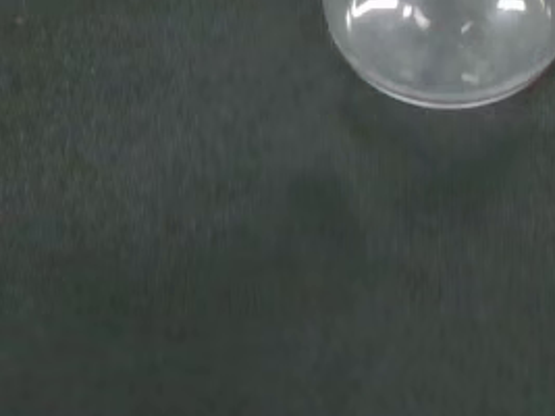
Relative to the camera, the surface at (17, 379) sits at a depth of 22.2 cm.
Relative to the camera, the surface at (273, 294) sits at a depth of 22.7 cm.
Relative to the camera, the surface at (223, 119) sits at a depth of 24.5 cm.
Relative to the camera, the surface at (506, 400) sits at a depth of 21.5 cm.
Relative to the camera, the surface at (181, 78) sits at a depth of 25.0 cm.
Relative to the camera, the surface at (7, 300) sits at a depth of 23.0 cm.
